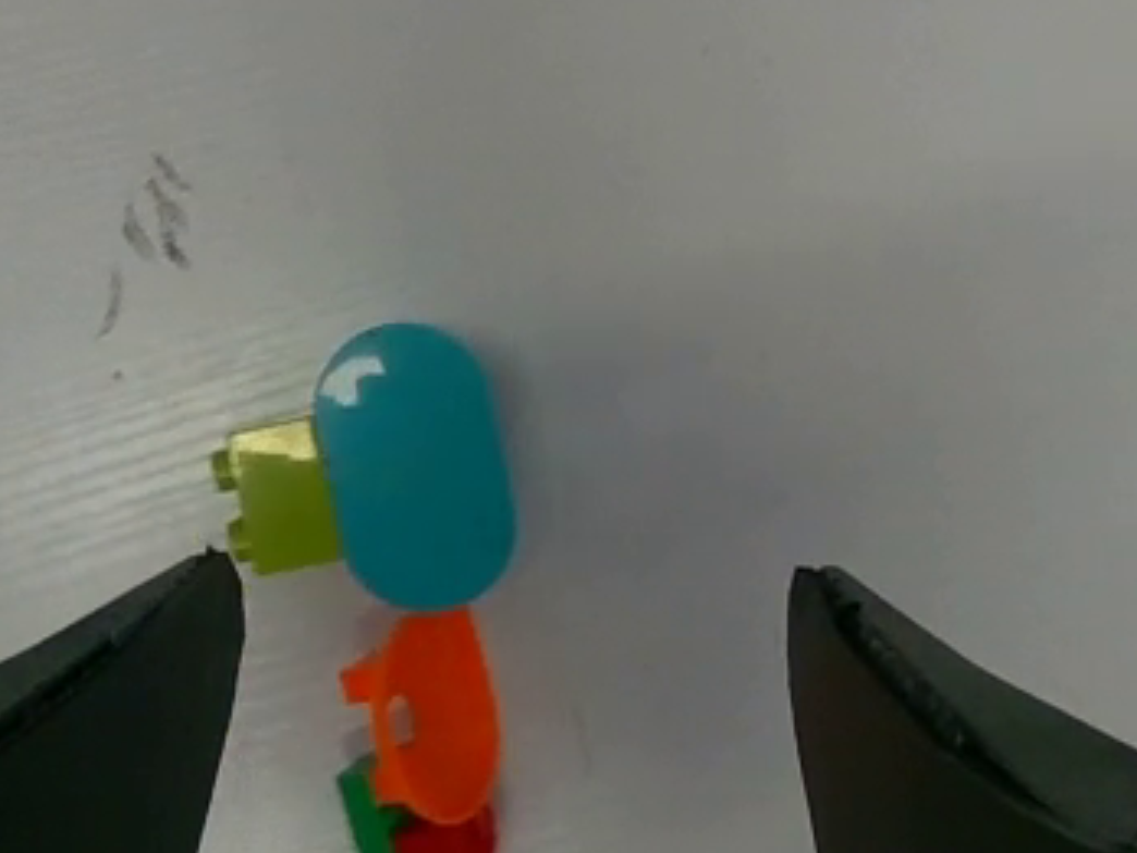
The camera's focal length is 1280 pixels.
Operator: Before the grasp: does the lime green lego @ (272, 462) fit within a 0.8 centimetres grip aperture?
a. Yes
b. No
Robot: b.
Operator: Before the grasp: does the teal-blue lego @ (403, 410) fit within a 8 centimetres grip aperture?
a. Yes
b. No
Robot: a.
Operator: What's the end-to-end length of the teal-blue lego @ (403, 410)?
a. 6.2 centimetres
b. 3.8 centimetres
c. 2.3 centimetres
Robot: a.
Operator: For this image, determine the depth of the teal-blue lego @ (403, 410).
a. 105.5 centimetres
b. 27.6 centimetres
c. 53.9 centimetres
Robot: b.
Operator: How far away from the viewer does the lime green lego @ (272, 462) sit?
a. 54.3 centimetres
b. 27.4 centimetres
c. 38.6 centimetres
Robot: b.
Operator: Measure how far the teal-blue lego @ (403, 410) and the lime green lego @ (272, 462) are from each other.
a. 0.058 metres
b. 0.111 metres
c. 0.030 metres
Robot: c.
